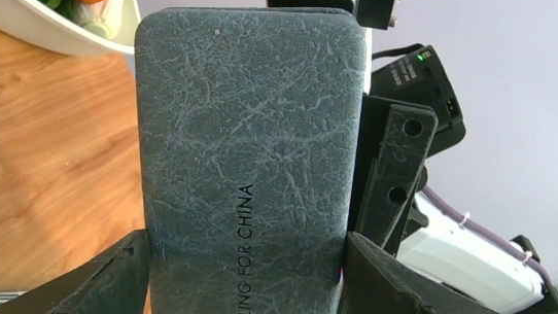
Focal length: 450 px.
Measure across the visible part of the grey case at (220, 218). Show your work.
Physical span ≈ 6.1 cm
Edges: (146, 218), (346, 218)
Apparent span = 346 − 146 = 200 px
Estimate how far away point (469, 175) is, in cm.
74.6
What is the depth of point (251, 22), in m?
0.118
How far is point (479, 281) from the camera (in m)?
0.401
